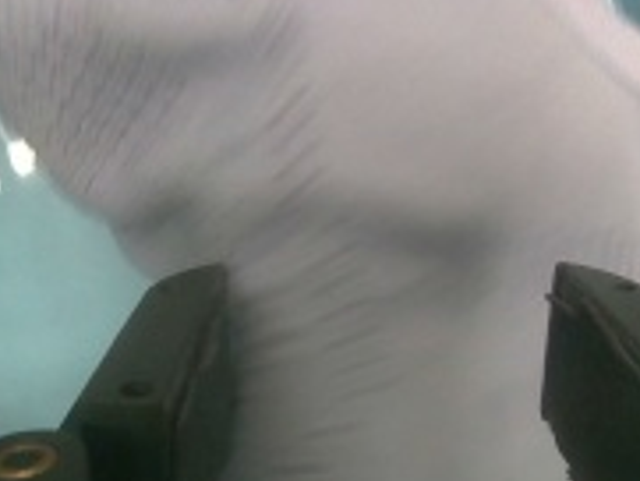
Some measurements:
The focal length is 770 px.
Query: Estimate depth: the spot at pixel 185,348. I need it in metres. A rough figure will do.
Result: 0.08 m, roughly.
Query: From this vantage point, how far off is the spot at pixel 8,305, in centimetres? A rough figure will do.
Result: Approximately 20 cm.
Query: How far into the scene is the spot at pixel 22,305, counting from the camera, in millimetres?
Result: Around 198 mm.
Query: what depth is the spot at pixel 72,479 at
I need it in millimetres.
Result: Around 65 mm.
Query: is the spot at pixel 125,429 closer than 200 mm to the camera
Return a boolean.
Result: True
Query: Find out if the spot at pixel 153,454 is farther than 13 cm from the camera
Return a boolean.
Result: False
